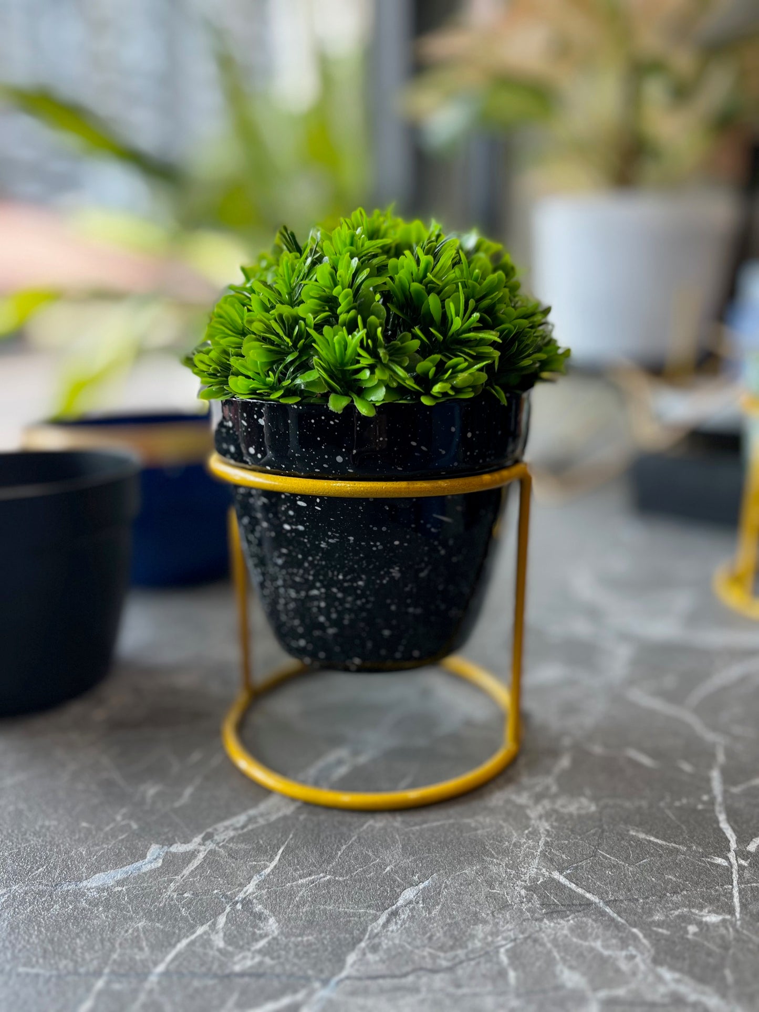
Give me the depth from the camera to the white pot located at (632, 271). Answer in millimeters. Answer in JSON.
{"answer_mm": 805}

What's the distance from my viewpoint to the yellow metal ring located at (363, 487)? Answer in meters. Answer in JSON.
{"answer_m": 0.368}

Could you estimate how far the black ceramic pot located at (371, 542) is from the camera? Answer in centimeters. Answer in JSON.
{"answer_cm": 38.1}

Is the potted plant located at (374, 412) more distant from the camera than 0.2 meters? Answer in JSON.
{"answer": true}

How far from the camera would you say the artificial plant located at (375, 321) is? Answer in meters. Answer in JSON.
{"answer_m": 0.354}

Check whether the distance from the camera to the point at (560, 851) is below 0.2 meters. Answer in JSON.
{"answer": false}

